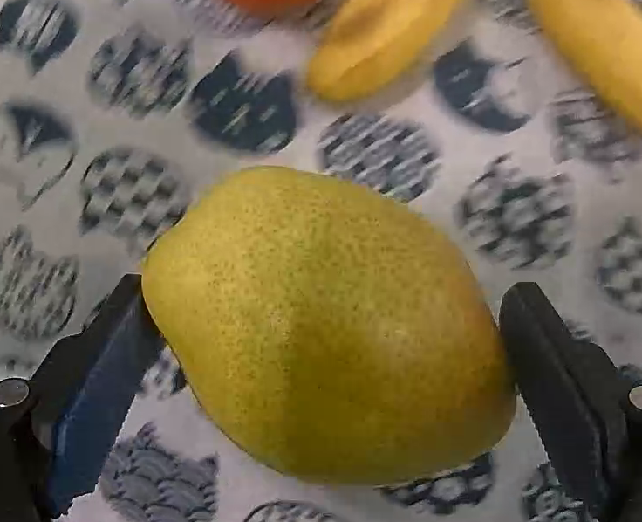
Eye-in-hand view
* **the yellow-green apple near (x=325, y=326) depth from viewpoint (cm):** 9.2
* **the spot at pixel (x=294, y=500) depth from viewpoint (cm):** 16.3
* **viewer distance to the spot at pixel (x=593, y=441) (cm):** 7.2
